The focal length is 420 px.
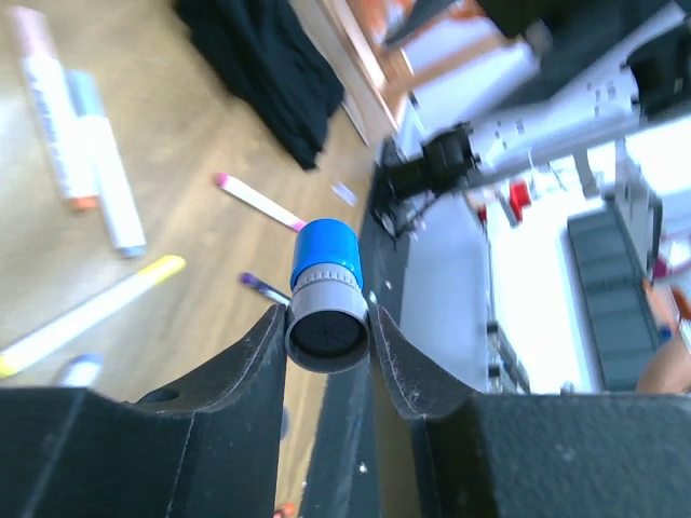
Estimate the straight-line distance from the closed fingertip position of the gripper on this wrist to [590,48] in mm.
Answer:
163

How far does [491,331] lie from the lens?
0.963 m

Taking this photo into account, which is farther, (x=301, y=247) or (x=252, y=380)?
(x=301, y=247)

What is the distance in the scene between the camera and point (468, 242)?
101.6 cm

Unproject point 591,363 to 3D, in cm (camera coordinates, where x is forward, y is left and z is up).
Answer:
(220.1, -127.5, -52.0)

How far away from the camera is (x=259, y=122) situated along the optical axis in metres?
0.434

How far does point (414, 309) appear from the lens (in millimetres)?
653

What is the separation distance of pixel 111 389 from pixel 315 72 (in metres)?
0.403

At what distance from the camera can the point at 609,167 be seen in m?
0.956

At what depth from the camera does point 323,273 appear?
0.150 metres

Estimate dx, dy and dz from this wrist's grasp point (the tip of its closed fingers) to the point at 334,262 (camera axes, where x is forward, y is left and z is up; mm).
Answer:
(8, -1, 19)

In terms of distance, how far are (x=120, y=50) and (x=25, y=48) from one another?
6.9cm

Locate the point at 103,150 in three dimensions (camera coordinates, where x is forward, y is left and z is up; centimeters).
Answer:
(27.2, 15.9, 7.4)

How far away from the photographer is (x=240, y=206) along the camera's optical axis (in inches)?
14.97

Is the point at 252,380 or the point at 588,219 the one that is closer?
the point at 252,380

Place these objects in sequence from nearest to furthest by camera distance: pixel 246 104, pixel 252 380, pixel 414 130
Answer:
pixel 252 380, pixel 246 104, pixel 414 130

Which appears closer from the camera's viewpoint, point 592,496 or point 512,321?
point 592,496

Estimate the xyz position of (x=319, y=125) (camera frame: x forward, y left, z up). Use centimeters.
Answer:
(47.6, 3.3, 15.6)

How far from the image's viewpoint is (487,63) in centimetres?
81.9

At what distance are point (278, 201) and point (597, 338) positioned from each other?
7.742 feet

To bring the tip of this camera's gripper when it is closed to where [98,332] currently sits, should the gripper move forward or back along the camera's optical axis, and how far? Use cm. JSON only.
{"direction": "forward", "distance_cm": 10.2}

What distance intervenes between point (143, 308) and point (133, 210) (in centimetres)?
6.7

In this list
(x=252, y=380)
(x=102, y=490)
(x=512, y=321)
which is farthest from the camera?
(x=512, y=321)

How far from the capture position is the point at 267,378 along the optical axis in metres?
0.085

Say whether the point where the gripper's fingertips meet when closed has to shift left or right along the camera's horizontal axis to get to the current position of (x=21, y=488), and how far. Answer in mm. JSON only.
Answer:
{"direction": "left", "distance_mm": 17}

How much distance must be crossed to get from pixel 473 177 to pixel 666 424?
59.4 cm

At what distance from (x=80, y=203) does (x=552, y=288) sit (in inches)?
104.79
